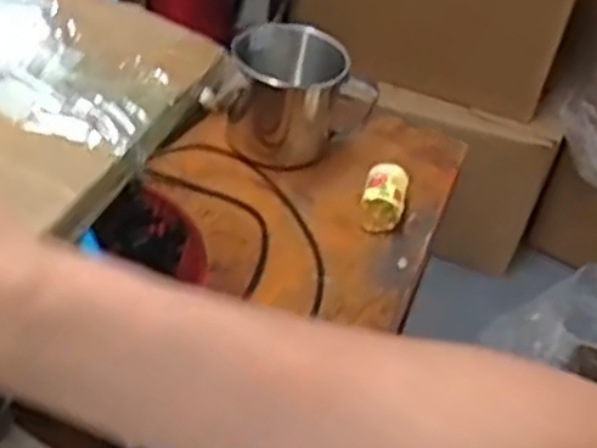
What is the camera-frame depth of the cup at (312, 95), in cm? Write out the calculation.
Opposite edges: (231, 100), (378, 99)
Actual span parallel to the image plane: about 9.6 cm
Apparent span = sqrt((378 - 231)^2 + (100 - 99)^2) = 147 px
Focal length: about 880 px
Distance = focal length * actual span / apparent span = 880 * 9.6 / 147 = 57.5 cm
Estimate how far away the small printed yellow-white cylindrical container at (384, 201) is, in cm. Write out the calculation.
Opposite edges: (388, 162), (378, 233)
Actual span parallel to the image plane: about 4.4 cm
Apparent span = sqrt((388 - 378)^2 + (233 - 162)^2) = 72 px
Distance = focal length * actual span / apparent span = 880 * 4.4 / 72 = 53.8 cm
